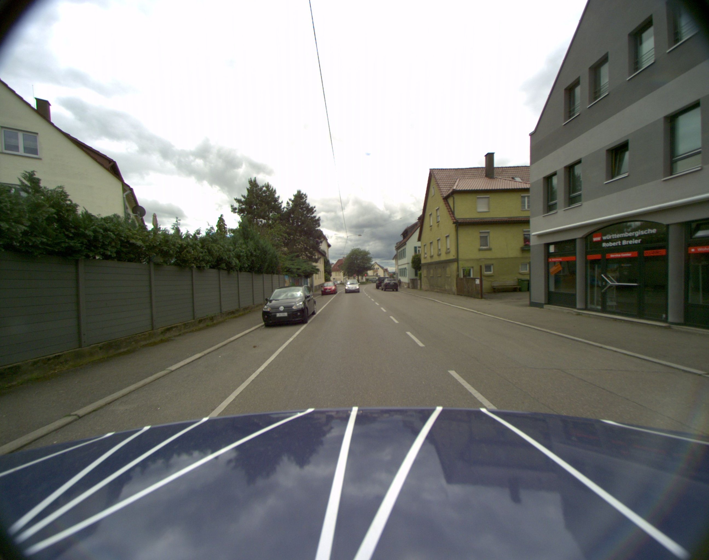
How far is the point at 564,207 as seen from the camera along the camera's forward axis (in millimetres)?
9804

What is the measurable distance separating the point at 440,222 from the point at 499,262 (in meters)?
6.27

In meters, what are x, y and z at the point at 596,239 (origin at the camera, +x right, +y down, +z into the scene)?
(8.45, -1.53, 8.74)

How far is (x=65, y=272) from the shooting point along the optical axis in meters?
4.76

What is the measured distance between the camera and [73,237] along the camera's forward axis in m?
4.73

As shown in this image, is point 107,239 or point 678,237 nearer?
point 107,239

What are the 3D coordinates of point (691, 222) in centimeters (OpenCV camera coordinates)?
(833, -148, 617)

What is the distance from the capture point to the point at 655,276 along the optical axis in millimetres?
10481

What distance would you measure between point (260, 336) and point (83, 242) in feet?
15.6

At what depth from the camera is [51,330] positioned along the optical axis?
453cm

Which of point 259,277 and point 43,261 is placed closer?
point 43,261

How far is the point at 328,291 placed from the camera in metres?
28.5

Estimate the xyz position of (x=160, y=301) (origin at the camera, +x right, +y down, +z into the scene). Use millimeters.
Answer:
(-5619, 528, 7157)

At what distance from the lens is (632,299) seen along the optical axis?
9.30 metres

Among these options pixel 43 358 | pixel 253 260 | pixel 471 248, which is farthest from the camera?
pixel 471 248

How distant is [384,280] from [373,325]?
28.8 meters

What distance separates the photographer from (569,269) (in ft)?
36.2

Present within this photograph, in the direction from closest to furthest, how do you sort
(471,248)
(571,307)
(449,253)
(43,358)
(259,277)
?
(43,358)
(571,307)
(259,277)
(471,248)
(449,253)

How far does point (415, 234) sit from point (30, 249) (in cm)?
3628

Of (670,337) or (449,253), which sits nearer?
(670,337)

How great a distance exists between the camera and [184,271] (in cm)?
820

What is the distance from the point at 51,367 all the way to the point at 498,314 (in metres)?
13.4

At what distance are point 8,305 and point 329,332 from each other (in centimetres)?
639
